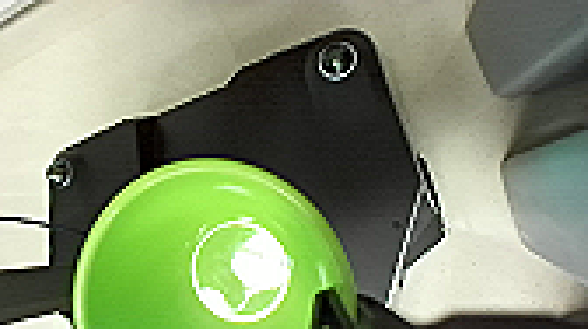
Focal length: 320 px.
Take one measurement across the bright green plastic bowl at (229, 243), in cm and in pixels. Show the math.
True span ≈ 12.2 cm
Opposite edges: (85, 243), (337, 243)
Span in pixels = 337 - 85 = 252 px
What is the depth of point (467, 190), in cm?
61.6
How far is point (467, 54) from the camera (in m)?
0.637
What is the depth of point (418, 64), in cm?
66.3
